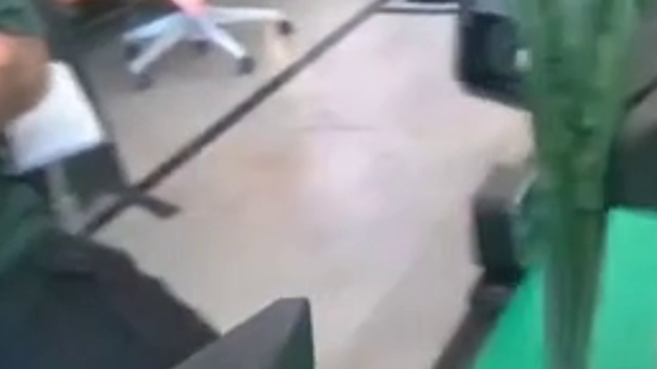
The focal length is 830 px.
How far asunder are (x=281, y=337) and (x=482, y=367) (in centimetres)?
32.7

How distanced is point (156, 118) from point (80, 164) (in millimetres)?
551

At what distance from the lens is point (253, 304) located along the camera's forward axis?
1874 mm

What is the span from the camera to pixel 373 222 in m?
2.08

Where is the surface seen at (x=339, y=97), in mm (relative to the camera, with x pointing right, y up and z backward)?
(47, 291, -2812)

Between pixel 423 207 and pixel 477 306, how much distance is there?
166.9 centimetres

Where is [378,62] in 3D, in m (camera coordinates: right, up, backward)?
(0.190, 0.446, -3.031)

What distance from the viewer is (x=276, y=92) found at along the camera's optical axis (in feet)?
9.61

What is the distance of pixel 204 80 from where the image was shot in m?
3.14

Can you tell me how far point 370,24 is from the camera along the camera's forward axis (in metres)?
3.41

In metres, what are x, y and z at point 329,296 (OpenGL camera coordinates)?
(0.008, -0.250, -1.847)

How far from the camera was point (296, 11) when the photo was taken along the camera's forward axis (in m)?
3.65

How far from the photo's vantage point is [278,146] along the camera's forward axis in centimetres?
256.2

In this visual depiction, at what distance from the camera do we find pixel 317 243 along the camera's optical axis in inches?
80.58

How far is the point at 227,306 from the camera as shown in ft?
6.20
